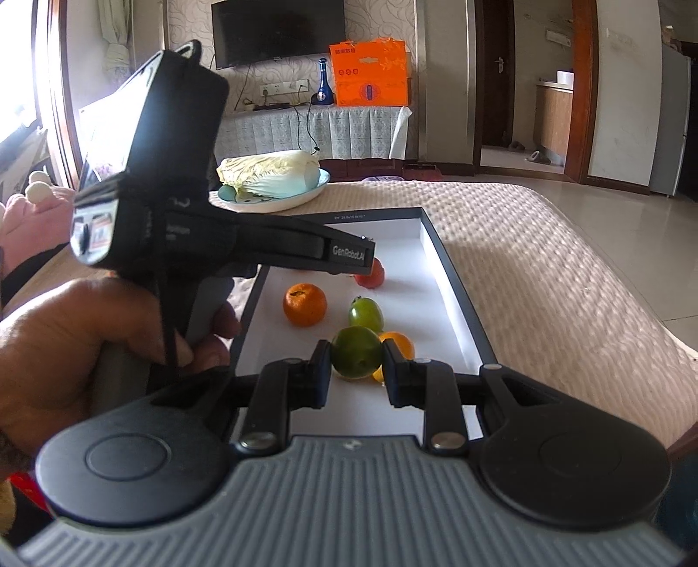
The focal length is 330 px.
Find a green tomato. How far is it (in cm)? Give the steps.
Location: (365, 314)
Endpoints: (349, 308), (384, 320)
Apparent span = √((384 - 349)² + (320 - 308)²) = 37 px
Physical span ≈ 2.9 cm
Distance = focal length · physical span / apparent span = 330 · 2.9 / 37 = 25.9 cm
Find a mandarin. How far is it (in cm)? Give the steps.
Location: (303, 304)
Endpoints: (297, 283), (312, 326)
Apparent span = √((312 - 297)² + (326 - 283)²) = 46 px
Physical span ≈ 3.9 cm
Distance = focal length · physical span / apparent span = 330 · 3.9 / 46 = 28.0 cm
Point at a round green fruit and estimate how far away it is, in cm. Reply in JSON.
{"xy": [355, 352], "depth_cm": 12.2}
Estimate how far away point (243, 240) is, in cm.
12.0
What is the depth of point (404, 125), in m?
1.635
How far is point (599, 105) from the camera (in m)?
1.723
